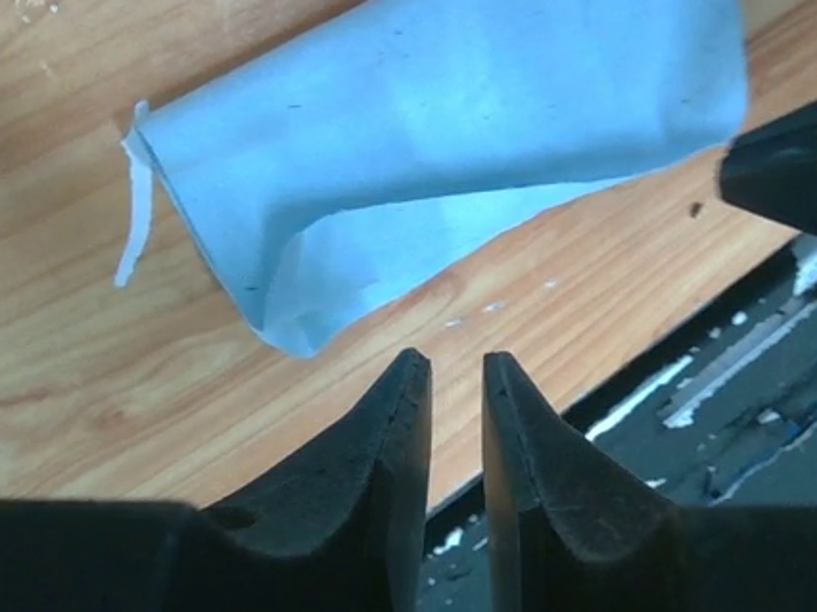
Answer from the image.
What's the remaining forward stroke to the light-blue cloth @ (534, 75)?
2.5 inches.

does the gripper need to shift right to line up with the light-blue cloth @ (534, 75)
Yes.

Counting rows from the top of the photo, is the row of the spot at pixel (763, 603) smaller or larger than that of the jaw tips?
Larger.

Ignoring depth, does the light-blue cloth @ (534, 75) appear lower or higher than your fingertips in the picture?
Higher.

